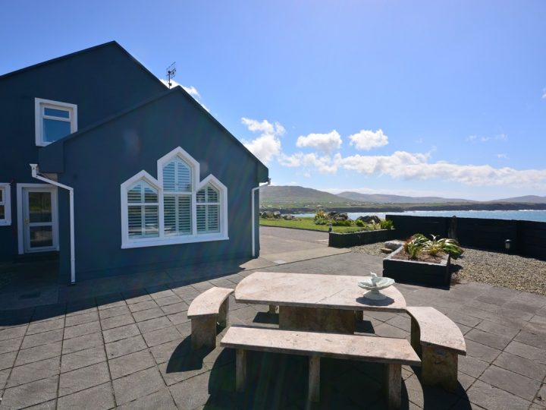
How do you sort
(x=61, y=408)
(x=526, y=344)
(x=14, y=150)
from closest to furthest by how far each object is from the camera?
(x=61, y=408) < (x=526, y=344) < (x=14, y=150)

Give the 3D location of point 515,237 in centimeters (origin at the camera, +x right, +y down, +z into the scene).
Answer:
(1022, 136, 1127)

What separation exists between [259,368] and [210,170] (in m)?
6.91

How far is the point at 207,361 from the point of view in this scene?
3.54 m

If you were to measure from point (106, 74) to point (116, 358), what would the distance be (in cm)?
1111

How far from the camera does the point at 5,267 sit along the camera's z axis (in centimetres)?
863

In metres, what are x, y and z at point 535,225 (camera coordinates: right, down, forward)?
(10.31, 0.82, 10.52)

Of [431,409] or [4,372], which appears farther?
[4,372]

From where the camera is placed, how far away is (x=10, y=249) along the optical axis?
30.2 feet

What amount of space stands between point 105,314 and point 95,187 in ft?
12.2

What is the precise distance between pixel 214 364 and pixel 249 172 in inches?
290

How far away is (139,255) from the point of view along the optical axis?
7.89 meters

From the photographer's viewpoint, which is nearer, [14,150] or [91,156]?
[91,156]

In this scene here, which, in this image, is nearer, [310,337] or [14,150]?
[310,337]

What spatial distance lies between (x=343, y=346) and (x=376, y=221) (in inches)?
780

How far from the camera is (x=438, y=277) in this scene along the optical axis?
694 centimetres

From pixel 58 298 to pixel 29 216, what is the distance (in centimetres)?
578

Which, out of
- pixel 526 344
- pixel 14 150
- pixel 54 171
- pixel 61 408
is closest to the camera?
pixel 61 408

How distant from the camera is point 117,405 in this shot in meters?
2.76

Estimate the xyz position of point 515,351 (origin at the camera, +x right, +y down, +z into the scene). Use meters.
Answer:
(3.48, 2.10, 3.84)

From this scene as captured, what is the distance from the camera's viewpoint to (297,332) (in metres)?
3.17

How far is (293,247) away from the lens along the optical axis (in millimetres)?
12227

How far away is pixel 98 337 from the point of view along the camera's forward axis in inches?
165
